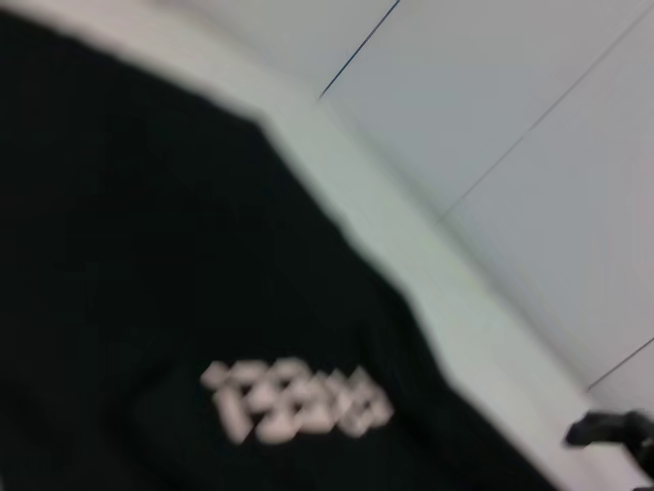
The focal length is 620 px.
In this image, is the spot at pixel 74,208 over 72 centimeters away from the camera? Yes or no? no
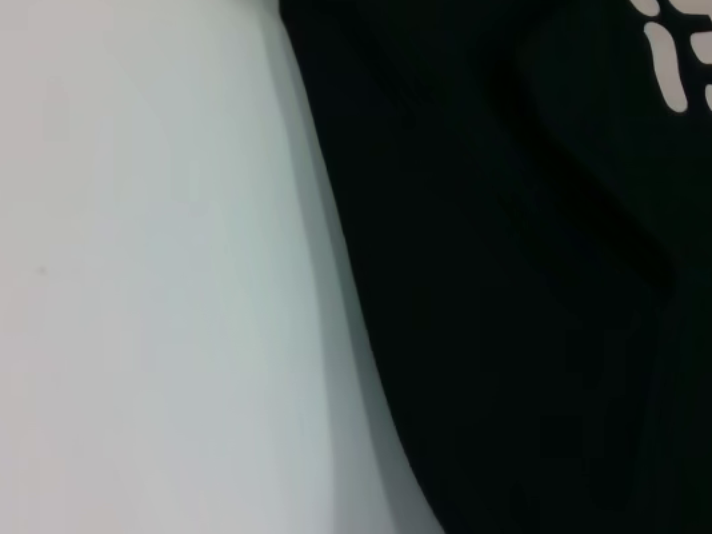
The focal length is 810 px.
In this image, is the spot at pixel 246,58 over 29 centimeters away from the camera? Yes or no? no
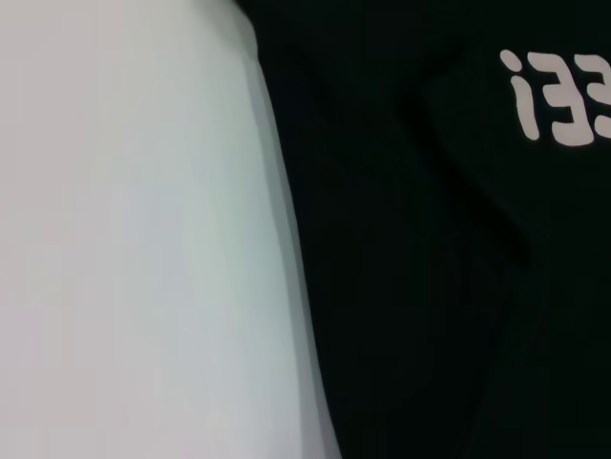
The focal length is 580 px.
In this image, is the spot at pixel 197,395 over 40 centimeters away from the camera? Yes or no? no
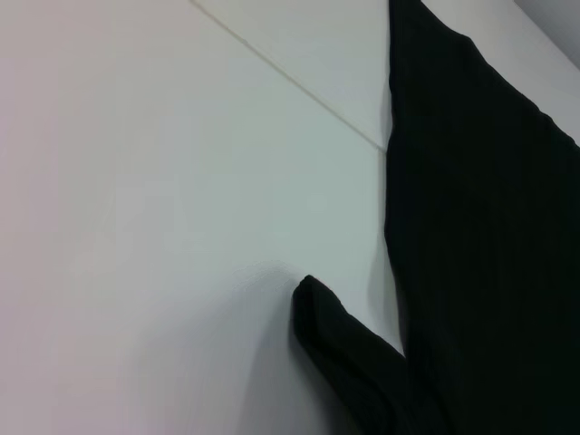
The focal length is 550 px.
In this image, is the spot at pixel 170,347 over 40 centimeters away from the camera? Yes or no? no
